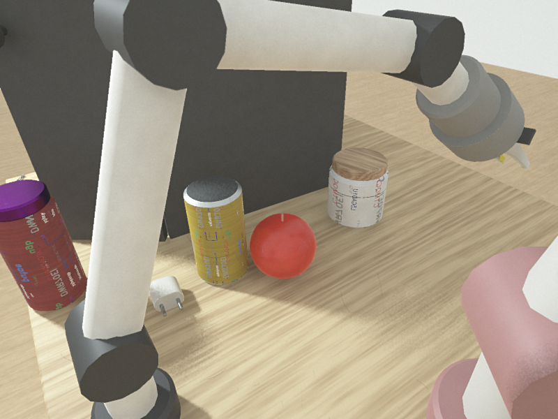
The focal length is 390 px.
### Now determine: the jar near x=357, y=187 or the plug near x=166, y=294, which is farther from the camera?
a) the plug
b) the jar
b

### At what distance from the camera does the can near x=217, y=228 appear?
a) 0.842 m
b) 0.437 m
b

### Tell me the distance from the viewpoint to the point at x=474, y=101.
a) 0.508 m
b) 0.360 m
b

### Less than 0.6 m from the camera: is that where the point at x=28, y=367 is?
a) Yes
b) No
b

